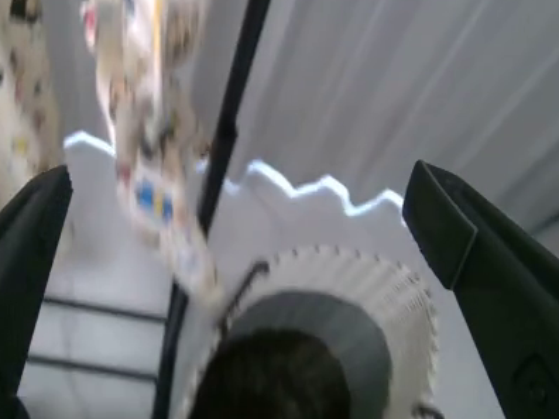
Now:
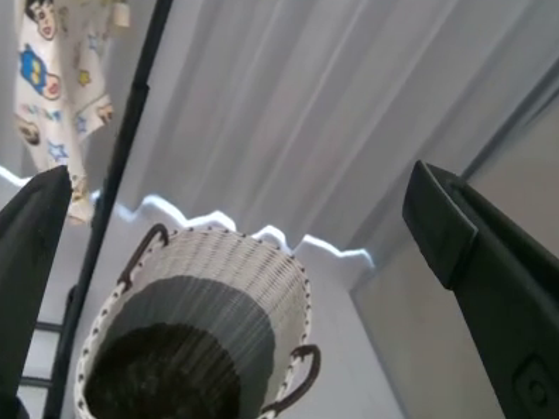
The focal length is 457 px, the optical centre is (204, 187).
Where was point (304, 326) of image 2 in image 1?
[429, 375]
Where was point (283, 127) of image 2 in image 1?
[410, 90]
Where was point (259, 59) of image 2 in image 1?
[381, 16]
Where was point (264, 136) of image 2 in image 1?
[386, 100]
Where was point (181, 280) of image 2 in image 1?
[288, 295]
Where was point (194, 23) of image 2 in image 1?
out of view
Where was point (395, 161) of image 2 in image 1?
out of view
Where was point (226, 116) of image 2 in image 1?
[340, 82]
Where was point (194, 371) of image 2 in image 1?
[301, 373]
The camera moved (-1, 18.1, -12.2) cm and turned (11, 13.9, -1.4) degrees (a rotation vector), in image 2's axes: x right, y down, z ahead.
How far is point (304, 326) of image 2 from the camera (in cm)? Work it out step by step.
Same point in image 1: (429, 375)
Lens distortion: small
Without the rotation = (429, 375) rotated by (-11, -13.9, 1.4) degrees = (313, 470)
Disparity in y = 470 - 326 = 144 px
Pixels from centre = 470 - 187 = 283 px
Depth = (focal length × move down - pixels from centre × move ahead) / disparity = (457 × 18.1 - 283 × (-12.2)) / 144 = (8271.7 - (-3452.6)) / 144 = 11724.3 / 144 = 81.4 cm
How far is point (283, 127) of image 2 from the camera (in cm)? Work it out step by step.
Same point in image 1: (410, 90)
Lens distortion: small
Without the rotation = (410, 90) rotated by (-11, -13.9, 1.4) degrees = (286, 187)
Disparity in y = 187 - 127 = 60 px
Pixels from centre = 187 - 187 = 0 px
Depth = (focal length × move down - pixels from centre × move ahead) / disparity = (457 × 18.1 - 0 × (-12.2)) / 60 = (8271.7 - 0) / 60 = 8271.7 / 60 = 137.9 cm
